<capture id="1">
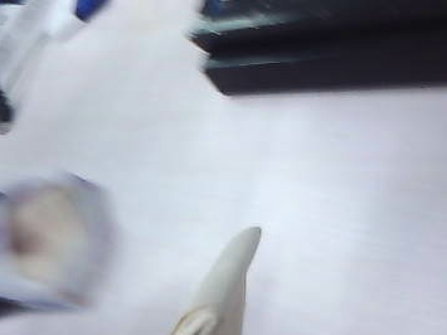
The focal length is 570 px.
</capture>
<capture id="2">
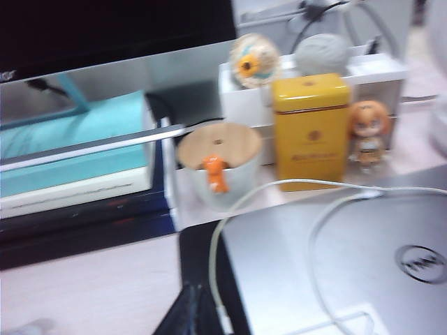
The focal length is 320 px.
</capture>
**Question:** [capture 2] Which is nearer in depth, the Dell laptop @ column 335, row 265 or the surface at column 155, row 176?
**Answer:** The Dell laptop @ column 335, row 265 is the nearer one.

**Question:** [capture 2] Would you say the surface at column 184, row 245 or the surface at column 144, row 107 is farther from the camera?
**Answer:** the surface at column 144, row 107

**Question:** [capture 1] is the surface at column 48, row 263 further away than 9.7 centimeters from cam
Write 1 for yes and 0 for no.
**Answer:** 1

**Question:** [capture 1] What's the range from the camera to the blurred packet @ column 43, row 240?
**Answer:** Its depth is about 22.0 centimeters.

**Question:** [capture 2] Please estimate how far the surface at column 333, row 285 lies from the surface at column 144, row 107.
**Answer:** Roughly 35.2 centimeters.

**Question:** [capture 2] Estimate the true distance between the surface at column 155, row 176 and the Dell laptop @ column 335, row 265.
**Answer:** They're about 23.2 centimeters apart.

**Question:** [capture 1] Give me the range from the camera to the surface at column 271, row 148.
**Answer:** I'd say 32.0 centimeters.

